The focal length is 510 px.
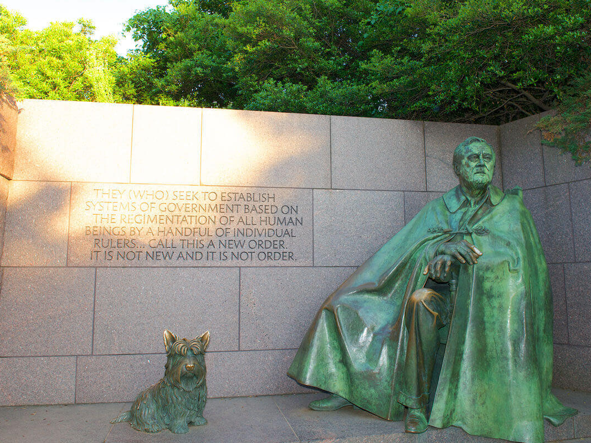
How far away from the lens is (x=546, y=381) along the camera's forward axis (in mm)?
4152

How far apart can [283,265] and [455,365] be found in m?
2.32

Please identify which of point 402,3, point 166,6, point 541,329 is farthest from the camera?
point 166,6

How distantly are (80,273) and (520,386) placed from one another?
422cm

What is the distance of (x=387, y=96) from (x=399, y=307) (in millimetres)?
4086

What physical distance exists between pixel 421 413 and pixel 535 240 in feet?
5.73

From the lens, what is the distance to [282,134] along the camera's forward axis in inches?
239

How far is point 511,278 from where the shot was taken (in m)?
3.97

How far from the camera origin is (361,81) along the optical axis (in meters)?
9.35

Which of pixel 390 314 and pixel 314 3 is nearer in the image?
pixel 390 314

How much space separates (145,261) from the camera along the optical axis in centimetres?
546

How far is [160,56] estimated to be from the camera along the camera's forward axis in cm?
1331

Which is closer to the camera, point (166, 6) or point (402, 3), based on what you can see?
point (402, 3)

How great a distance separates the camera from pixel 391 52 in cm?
932

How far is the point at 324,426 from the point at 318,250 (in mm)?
2178

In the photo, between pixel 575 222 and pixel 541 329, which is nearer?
pixel 541 329

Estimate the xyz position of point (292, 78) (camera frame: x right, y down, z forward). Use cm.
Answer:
(-7, -287, 1033)

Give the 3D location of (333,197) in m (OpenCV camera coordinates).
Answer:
(0.45, -0.28, 6.02)

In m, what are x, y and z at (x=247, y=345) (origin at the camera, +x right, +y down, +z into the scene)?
(-0.52, 1.33, 5.50)

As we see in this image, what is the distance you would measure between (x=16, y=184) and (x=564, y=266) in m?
5.95

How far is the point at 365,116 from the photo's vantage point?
30.0ft

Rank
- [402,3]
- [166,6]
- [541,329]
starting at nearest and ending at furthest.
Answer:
[541,329]
[402,3]
[166,6]

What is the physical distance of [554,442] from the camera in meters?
4.17
